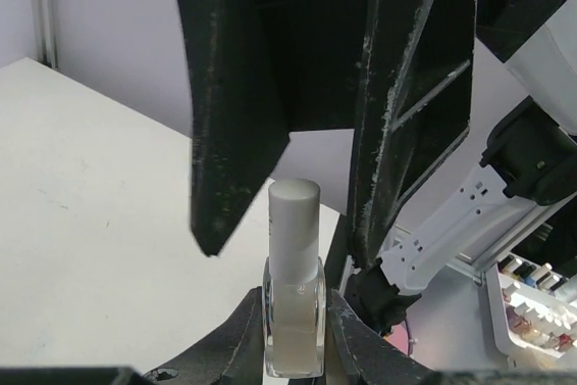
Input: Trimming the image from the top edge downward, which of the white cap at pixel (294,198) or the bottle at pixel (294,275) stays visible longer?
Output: The bottle.
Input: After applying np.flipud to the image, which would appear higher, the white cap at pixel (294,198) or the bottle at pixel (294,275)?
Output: The bottle.
